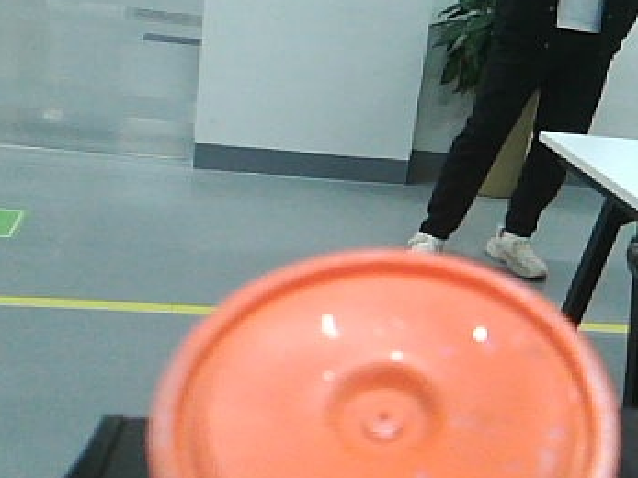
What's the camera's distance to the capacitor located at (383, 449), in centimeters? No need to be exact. 8 centimeters.
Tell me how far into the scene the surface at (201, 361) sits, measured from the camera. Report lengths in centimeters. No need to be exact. 9 centimeters.
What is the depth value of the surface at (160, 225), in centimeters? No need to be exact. 330 centimeters.
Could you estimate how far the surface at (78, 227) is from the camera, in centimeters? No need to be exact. 319 centimeters.
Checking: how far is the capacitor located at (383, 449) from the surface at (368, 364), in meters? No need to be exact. 0.01 meters.
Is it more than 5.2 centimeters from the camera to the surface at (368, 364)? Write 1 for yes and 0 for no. 1
